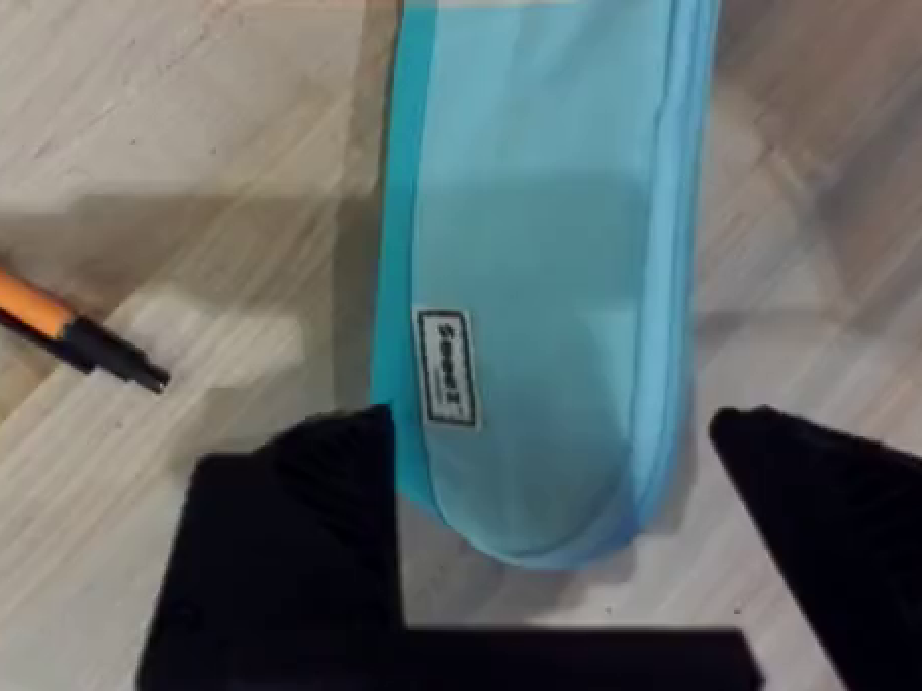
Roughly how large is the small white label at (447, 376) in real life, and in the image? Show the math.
Real size ≈ 3.2 cm
Edge pixels: (442, 310), (452, 425)
Apparent size = √((452 - 442)² + (425 - 310)²) = 115 px
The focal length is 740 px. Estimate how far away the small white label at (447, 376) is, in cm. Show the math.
Distance = focal length · real size / apparent size = 740 · 3.2 / 115 = 20.6 cm
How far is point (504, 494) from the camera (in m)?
0.20
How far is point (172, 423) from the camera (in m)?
0.23
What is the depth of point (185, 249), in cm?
23.2
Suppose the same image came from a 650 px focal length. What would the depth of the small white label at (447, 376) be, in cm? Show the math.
Distance = focal length · real size / apparent size = 650 · 3.2 / 115 = 18.1 cm
